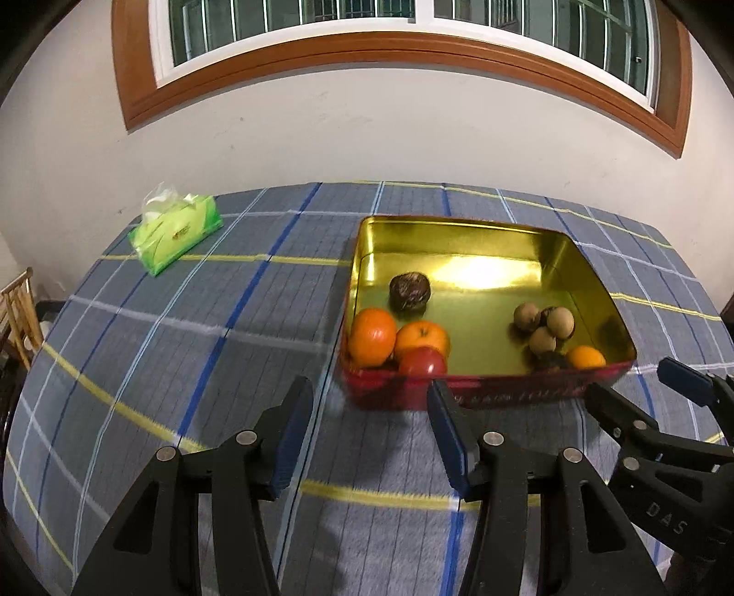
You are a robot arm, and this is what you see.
1. If you ran np.fliplr on the photo, which side would the green tissue pack seen at (174, 224) appear on, left or right?
A: left B: right
B
2. If a lidar swept both from the same distance, which of the red fruit seen at (419, 361) or the green tissue pack seen at (174, 224) would it hit with fewer beams?
A: the green tissue pack B: the red fruit
B
3. Which item needs a wide doorway for the arm to carry it through, the dark wrinkled fruit seen at (408, 288) or the green tissue pack seen at (174, 224)?
A: the green tissue pack B: the dark wrinkled fruit
A
4. Tapping the green tissue pack seen at (174, 224) on its left edge sends it which way, away from the centre or toward the centre of the image?
A: toward the centre B: away from the centre
A
5. A laser rangefinder at the camera fires one pulse that strikes both the red fruit seen at (419, 361) and the dark wrinkled fruit seen at (408, 288). Does the reflection off the red fruit seen at (419, 361) come back later?
A: yes B: no
B
6. Cutting away the image from the top down, is the red fruit seen at (419, 361) gone before the green tissue pack seen at (174, 224)?
A: no B: yes
A
